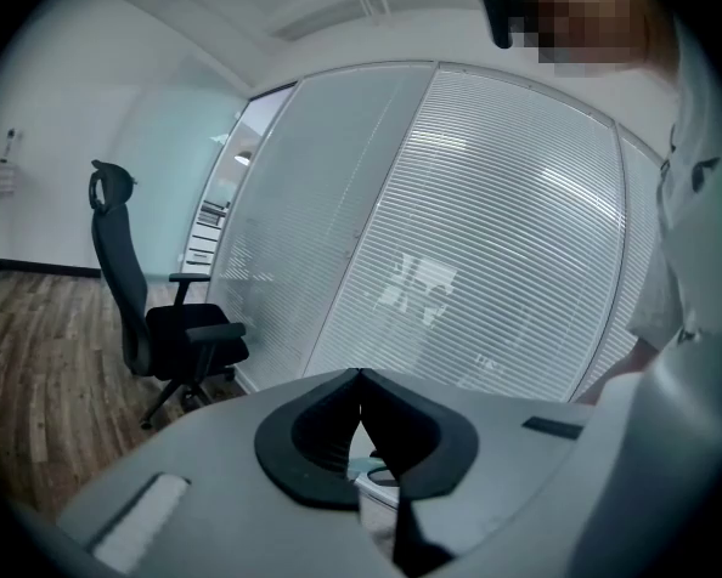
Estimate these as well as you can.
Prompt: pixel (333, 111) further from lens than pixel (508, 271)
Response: yes

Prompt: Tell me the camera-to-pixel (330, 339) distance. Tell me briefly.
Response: 83.1 cm from the camera.

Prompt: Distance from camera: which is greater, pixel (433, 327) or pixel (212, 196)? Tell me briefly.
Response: Pixel (212, 196).

